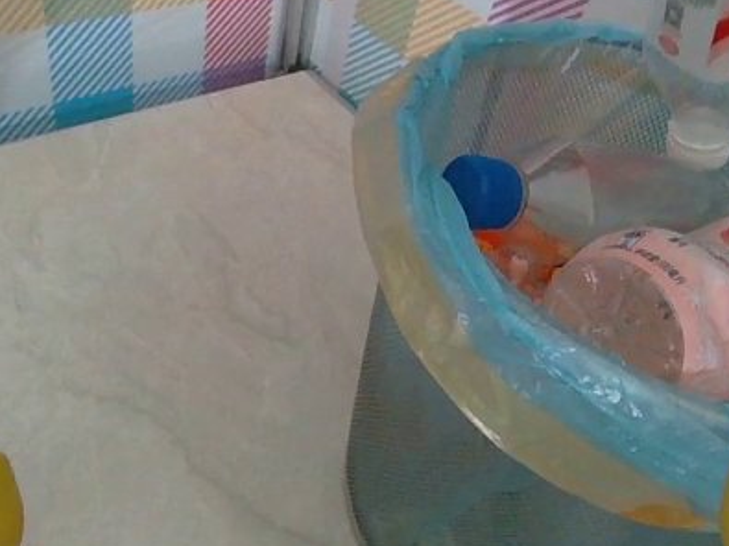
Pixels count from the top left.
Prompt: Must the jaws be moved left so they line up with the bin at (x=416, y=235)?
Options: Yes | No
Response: No

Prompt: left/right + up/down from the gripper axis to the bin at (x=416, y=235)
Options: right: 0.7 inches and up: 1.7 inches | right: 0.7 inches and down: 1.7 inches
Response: right: 0.7 inches and down: 1.7 inches

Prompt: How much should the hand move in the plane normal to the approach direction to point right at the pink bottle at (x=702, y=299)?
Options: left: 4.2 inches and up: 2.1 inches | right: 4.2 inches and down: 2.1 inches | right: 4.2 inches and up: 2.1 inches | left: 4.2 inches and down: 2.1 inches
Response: right: 4.2 inches and down: 2.1 inches

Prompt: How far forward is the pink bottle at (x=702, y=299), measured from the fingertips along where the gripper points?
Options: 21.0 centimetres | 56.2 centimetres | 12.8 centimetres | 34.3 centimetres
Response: 12.8 centimetres

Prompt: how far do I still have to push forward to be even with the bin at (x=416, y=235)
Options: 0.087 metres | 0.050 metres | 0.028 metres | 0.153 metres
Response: 0.153 metres

